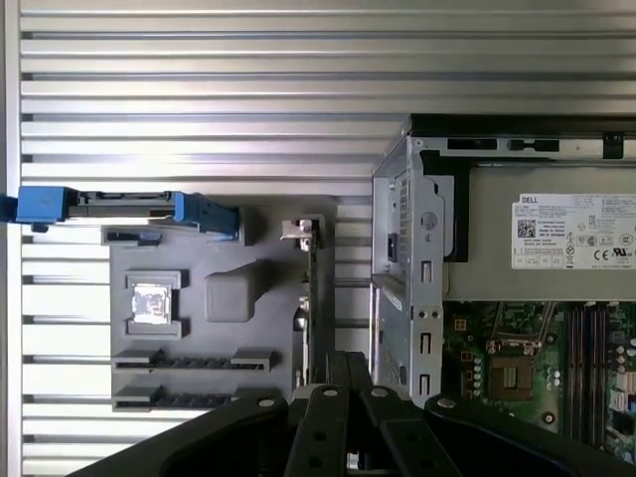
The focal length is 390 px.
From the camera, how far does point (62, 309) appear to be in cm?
38.4

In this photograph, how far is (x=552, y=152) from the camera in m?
0.21

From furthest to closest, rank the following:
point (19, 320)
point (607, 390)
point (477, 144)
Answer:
1. point (19, 320)
2. point (607, 390)
3. point (477, 144)

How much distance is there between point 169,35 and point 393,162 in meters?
0.26

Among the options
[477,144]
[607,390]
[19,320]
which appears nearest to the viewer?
[477,144]

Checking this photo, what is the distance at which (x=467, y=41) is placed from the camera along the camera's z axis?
0.37m

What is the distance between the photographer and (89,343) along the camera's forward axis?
0.38 meters

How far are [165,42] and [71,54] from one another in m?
0.09

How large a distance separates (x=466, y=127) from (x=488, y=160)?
0.075ft

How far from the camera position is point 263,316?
37.3 cm

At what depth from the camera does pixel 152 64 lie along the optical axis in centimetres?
37.9

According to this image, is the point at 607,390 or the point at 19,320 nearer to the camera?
the point at 607,390

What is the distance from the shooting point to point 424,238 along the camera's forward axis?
8.11 inches

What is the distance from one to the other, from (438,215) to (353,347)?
21.1 cm

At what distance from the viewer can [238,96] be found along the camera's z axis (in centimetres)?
37.7

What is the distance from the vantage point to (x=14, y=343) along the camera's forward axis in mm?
385

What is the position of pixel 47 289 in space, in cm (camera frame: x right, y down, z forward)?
(-26.8, 4.6, 38.4)

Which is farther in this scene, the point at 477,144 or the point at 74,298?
the point at 74,298

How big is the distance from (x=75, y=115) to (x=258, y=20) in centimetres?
20.3

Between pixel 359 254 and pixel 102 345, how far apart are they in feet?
0.88

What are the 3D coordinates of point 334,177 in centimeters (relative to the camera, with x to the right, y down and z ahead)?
(1.5, -6.3, 37.7)

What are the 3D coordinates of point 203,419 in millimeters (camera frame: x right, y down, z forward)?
(-29, 44, 97)
